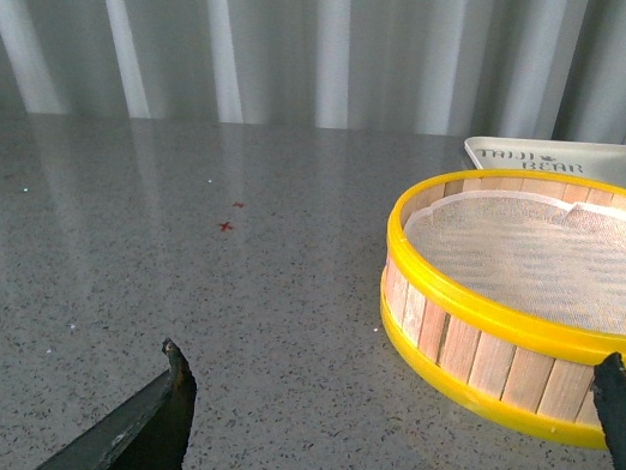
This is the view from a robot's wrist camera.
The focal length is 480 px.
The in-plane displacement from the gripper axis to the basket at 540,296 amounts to 4.5 inches to the right and 3.7 inches down.
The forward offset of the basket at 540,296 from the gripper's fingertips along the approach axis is 7.1 inches.
